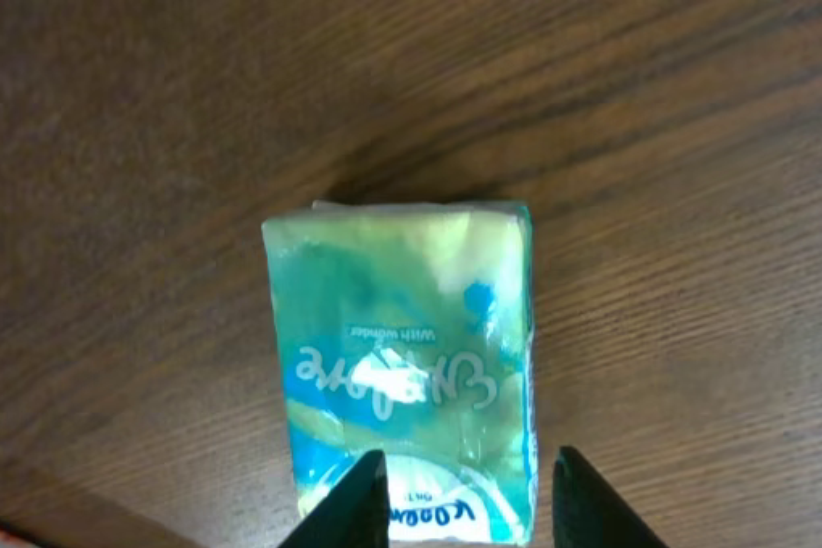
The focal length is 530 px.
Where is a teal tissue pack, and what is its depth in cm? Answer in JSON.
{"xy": [400, 279], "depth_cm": 10.1}
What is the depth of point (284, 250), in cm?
10.5
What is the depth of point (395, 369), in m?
0.104
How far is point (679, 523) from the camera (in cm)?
13.3
